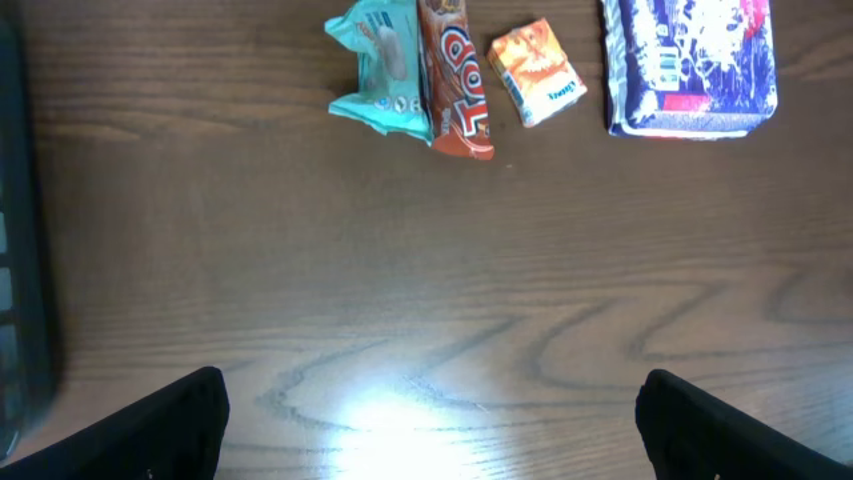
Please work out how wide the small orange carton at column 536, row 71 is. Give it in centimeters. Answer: Maybe 5.4 cm.
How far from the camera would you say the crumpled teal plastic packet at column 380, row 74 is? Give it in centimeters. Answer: About 31.9 cm from the camera.
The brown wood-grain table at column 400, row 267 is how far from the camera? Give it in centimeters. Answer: The camera is 35.4 cm from the brown wood-grain table at column 400, row 267.
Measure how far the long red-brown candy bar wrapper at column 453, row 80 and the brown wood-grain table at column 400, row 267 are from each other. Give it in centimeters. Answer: Close to 15.2 cm.
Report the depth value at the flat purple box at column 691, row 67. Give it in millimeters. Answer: Approximately 327 mm.
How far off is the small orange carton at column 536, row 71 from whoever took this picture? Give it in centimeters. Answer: 34.1 cm, roughly.
